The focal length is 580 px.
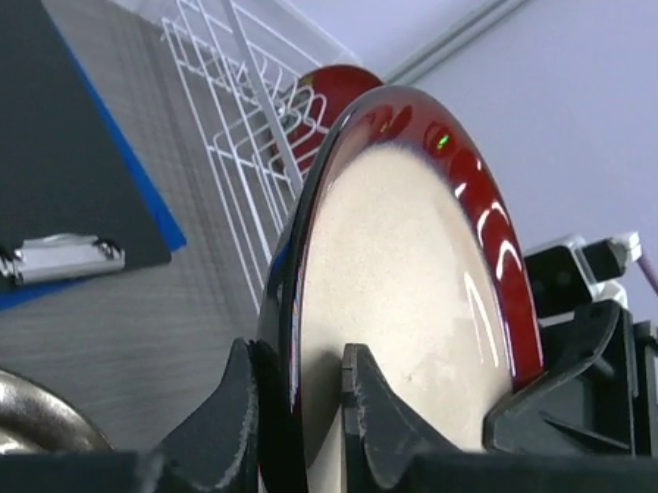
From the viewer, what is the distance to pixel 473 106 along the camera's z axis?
88.0 cm

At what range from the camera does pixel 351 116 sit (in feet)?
0.533

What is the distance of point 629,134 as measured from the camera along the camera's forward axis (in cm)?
76.6

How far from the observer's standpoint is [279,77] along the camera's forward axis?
0.810 m

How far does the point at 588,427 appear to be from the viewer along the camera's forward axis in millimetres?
260

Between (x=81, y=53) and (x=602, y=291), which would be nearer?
(x=602, y=291)

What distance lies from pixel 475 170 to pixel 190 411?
282 mm

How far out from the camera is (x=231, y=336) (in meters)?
0.493

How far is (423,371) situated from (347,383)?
0.090m

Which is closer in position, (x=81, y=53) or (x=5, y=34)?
(x=5, y=34)

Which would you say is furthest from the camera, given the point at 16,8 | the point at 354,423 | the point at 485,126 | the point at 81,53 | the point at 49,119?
the point at 485,126

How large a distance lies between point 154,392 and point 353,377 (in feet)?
1.027

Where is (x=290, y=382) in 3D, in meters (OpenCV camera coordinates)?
(-0.008, 0.027, 0.115)

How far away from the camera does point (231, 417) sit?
3.69 inches

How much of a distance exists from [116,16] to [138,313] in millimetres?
342

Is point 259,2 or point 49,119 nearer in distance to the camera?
point 49,119

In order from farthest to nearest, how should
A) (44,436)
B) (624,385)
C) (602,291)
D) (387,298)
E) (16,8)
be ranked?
(16,8) → (602,291) → (44,436) → (624,385) → (387,298)

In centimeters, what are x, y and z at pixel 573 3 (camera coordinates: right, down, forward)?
(33.9, -33.6, 82.2)

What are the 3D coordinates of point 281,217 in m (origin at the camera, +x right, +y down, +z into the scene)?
(-0.055, -0.032, 0.667)

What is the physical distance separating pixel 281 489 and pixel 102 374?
0.295 m

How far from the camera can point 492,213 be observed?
251 mm

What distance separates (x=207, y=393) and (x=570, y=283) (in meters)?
0.271

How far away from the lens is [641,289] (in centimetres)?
73.8
